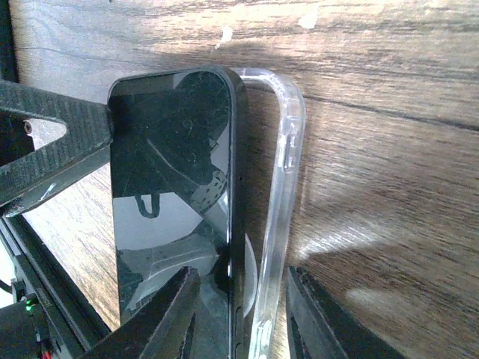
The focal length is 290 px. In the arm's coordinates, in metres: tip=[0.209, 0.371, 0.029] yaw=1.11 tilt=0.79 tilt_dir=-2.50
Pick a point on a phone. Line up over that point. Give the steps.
Phone: at (178, 149)
Going straight down, the gripper lands at: (242, 284)
Offset right in the picture ≈ -0.024 m
Offset up in the picture ≈ 0.044 m
Picture right, in the arm's axes = (cos(yaw), sin(yaw)) = (cos(1.11), sin(1.11)) = (0.445, 0.896)
Picture up, in the arm's axes = (-sin(yaw), cos(yaw)) = (-0.896, 0.445)
Move = offset right * picture right + offset up * picture up = -0.024 * (0.445, 0.896) + 0.044 * (-0.896, 0.445) = (-0.050, -0.002) m
Goal = tip + move = (0.209, 0.371) + (-0.050, -0.002) = (0.159, 0.369) m
Length of the move = sqrt((-0.050)^2 + (-0.002)^2) = 0.050 m
Lined up before the move (within 0.02 m)? 0.050 >= 0.02, so no
